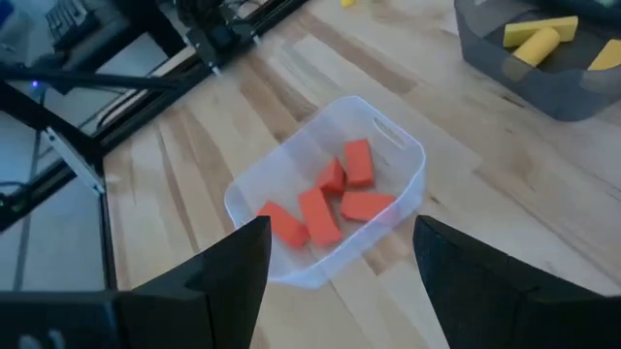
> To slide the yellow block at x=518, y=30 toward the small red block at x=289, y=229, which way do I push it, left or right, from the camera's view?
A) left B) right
A) left
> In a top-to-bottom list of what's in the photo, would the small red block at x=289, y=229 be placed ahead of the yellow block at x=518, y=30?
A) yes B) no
B) no
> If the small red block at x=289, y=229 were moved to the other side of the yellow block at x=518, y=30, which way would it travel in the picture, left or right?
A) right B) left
A) right
